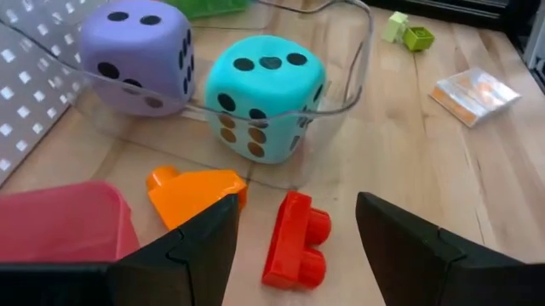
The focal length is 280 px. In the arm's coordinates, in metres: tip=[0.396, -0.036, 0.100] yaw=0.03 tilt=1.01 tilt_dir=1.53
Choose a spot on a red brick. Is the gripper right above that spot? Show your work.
Red brick: at (295, 240)
Going straight down, the gripper lands at: (276, 265)
Gap right in the image ≈ 0.014 m
Gap up in the image ≈ 0.017 m
Image right, in the arm's axes = (cos(yaw), sin(yaw)) = (cos(0.03), sin(0.03)) = (1.000, 0.030)
Image up, in the arm's axes = (-sin(yaw), cos(yaw)) = (-0.030, 1.000)
Move = gap right × image right + gap up × image up = 0.014 × (1.000, 0.030) + 0.017 × (-0.030, 1.000) = (0.013, 0.017) m
Target = tip + move = (0.396, -0.036) + (0.013, 0.017) = (0.409, -0.019) m
Length of the move = √(0.013² + 0.017²) = 0.021 m
Lined up (within 0.02 m)? 0.021 ≥ 0.02, so no
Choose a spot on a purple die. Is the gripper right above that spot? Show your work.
Purple die: at (137, 54)
Going straight down, the gripper lands at: (276, 265)
Gap right in the image ≈ -0.117 m
Gap up in the image ≈ 0.145 m
Image right, in the arm's axes = (cos(yaw), sin(yaw)) = (cos(0.03), sin(0.03)) = (1.000, 0.030)
Image up, in the arm's axes = (-sin(yaw), cos(yaw)) = (-0.030, 1.000)
Move = gap right × image right + gap up × image up = -0.117 × (1.000, 0.030) + 0.145 × (-0.030, 1.000) = (-0.121, 0.141) m
Target = tip + move = (0.396, -0.036) + (-0.121, 0.141) = (0.275, 0.105) m
Length of the move = √((-0.121)² + 0.141²) = 0.186 m
Lined up (within 0.02 m)? 0.186 ≥ 0.02, so no
